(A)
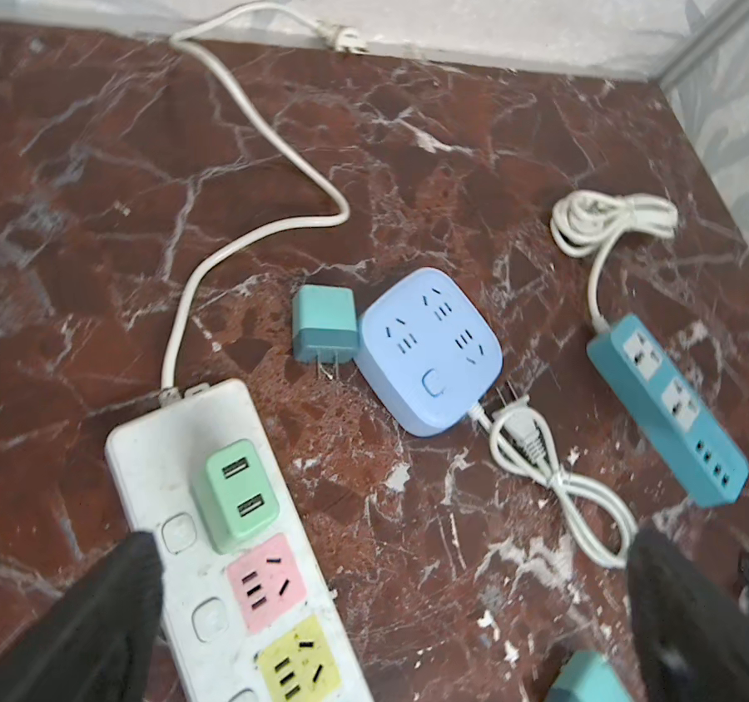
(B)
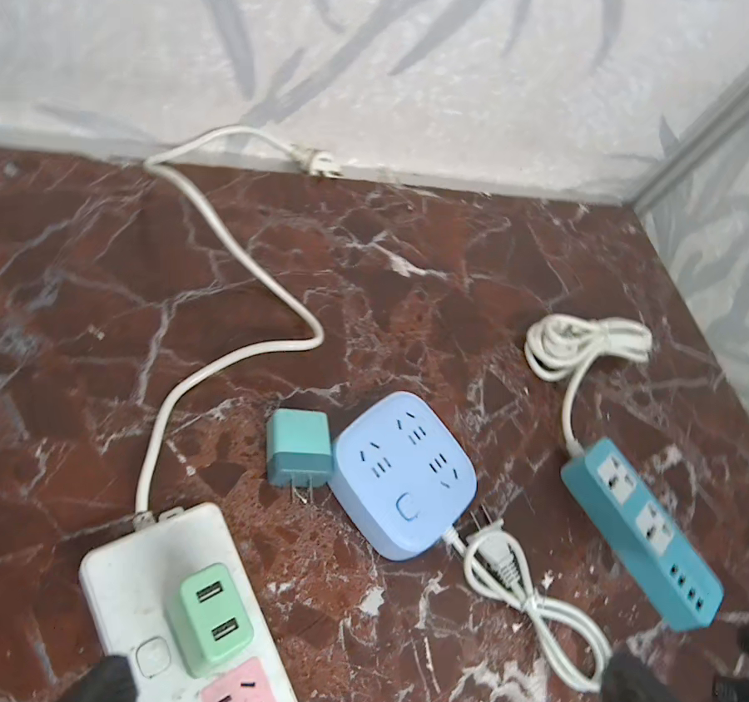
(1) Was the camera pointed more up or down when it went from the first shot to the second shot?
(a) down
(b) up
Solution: b
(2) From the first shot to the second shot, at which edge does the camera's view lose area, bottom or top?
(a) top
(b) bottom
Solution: b
